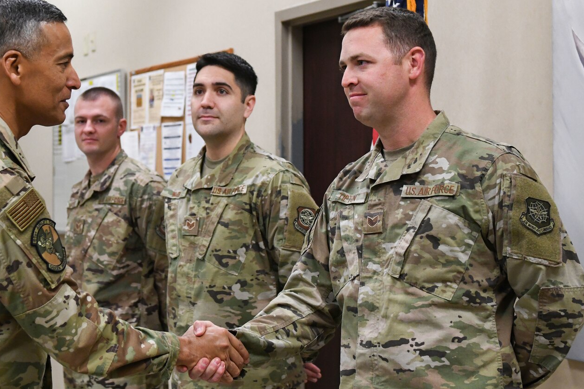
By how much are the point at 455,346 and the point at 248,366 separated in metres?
0.90

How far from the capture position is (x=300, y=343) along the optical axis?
215 cm

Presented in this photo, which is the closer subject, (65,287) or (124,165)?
(65,287)

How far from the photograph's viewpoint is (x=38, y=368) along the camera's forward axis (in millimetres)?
1843

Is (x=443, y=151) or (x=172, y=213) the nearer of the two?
(x=443, y=151)

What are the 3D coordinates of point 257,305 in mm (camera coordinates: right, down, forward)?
(-110, 358, 2720)

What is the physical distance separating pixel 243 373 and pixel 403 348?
2.53 feet

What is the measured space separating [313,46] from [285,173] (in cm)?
102

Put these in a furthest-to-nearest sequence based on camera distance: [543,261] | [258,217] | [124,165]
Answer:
[124,165]
[258,217]
[543,261]

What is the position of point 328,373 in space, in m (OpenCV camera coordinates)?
(0.15, 0.74, 3.51)

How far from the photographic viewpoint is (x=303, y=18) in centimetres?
358

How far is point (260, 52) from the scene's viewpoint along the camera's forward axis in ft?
12.6

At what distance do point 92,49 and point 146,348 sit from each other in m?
4.08

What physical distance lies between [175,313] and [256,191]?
0.52 metres

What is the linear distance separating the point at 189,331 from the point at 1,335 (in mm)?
604

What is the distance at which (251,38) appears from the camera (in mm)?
3916

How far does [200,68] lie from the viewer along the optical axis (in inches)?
119

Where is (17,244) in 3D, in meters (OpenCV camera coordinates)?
(-0.54, 0.10, 1.67)

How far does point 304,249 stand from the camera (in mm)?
2207

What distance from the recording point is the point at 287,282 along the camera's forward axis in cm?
225

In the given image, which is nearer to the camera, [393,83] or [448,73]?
[393,83]

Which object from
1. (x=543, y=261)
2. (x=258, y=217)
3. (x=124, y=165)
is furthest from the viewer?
(x=124, y=165)

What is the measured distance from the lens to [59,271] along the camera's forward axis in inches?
69.5
